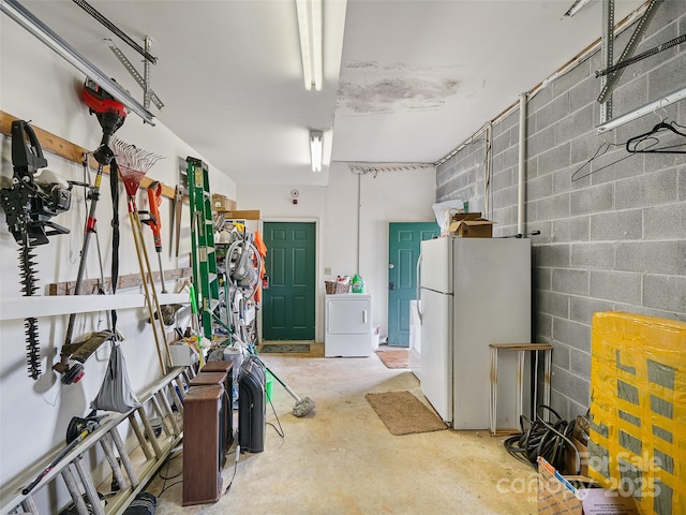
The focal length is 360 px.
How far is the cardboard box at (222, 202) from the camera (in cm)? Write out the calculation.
Endpoints: (212, 202), (236, 202)
Real size ≈ 30.4 cm
Size in pixels = 236 - 212 = 24 px
Distance = focal length · real size / size in pixels = 360 · 30.4 / 24 = 456.0 cm
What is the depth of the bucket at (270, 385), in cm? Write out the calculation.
Endpoints: (268, 371), (268, 401)
Real size ≈ 28.8 cm
Size in pixels = 401 - 371 = 30 px
Distance = focal length · real size / size in pixels = 360 · 28.8 / 30 = 345.6 cm
